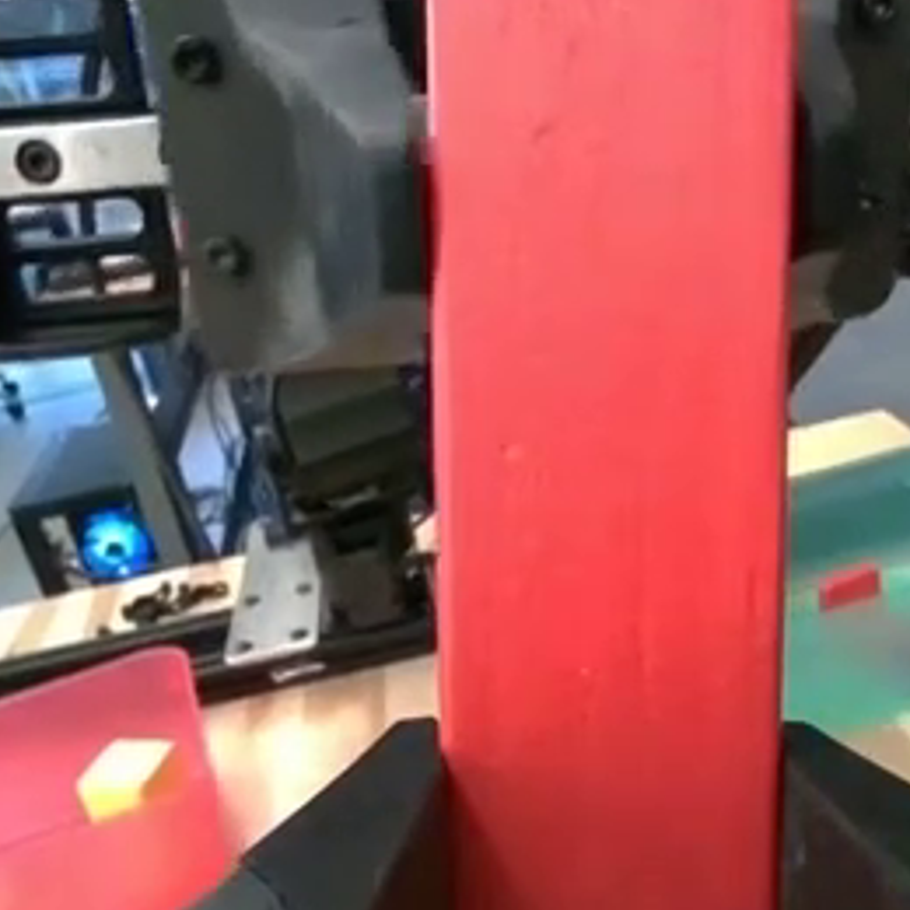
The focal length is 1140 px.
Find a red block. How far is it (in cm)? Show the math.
Location: (607, 470)
Endpoints: (435, 498), (785, 498)
Apparent span = 785 − 435 = 350 px
True span ≈ 3.0 cm
Distance = focal length × true span / apparent span = 1140 × 3.0 / 350 = 9.8 cm
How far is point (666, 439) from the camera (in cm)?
9.6
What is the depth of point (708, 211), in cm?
9.3
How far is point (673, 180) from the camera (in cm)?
9.3
